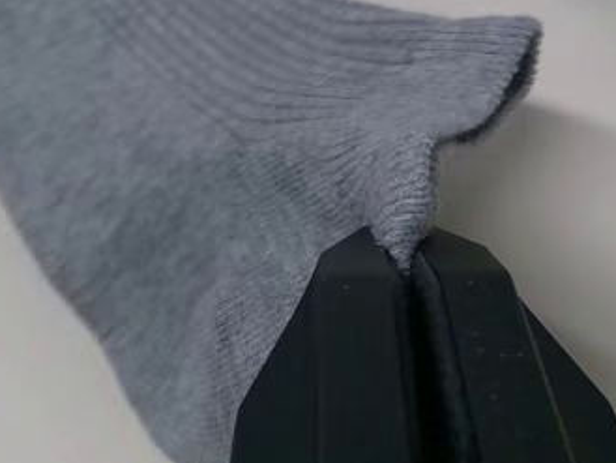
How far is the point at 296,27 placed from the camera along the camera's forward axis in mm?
145

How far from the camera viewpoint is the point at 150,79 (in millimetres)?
153

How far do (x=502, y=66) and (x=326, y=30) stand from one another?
0.039 metres

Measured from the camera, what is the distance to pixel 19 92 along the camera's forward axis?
0.549 feet

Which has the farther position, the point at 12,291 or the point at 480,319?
the point at 12,291

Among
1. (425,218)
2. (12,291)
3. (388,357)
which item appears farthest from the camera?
(12,291)

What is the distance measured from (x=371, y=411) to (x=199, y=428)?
6.5 cm

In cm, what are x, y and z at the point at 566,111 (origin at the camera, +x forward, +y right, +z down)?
(14.0, 5.1, -2.3)

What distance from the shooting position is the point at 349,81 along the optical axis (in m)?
0.132

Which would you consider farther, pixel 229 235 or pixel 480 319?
pixel 229 235

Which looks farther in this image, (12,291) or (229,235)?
(12,291)

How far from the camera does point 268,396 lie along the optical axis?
0.066m

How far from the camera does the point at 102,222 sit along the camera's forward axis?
0.141 m

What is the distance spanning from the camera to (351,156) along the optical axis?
112mm

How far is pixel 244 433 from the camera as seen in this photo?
64 millimetres

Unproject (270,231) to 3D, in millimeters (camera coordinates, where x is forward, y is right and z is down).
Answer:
(121, -6, 0)

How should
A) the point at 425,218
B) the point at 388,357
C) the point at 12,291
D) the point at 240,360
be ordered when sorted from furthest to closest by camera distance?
1. the point at 12,291
2. the point at 240,360
3. the point at 425,218
4. the point at 388,357

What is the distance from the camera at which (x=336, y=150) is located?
11.6 centimetres

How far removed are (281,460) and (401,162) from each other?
4.8 cm

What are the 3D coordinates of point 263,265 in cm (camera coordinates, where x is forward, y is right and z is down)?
(12.0, -0.7, 0.5)

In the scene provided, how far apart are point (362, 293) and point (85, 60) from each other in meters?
0.115
